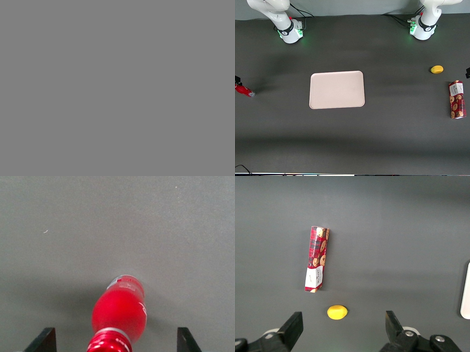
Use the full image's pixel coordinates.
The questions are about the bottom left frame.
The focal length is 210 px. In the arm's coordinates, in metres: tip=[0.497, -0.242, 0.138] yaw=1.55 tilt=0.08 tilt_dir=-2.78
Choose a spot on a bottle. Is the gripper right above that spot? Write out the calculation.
Bottle: pixel (118, 313)
Spot straight below the gripper: (114, 330)
Gap right in the picture ≈ 0.004 m
Gap up in the picture ≈ 0.015 m
Picture right, in the arm's axes = (cos(yaw), sin(yaw)) = (cos(1.55), sin(1.55)) = (0.021, 1.000)
Picture up, in the arm's axes = (-sin(yaw), cos(yaw)) = (-1.000, 0.021)
Move = gap right * picture right + gap up * picture up = 0.004 * (0.021, 1.000) + 0.015 * (-1.000, 0.021) = (-0.015, 0.004) m
Goal = tip + move = (0.497, -0.242) + (-0.015, 0.004) = (0.482, -0.238) m
Distance to move = sqrt((-0.015)^2 + 0.004^2) = 0.016 m
Lined up (within 0.02 m)? 0.016 < 0.02, so yes
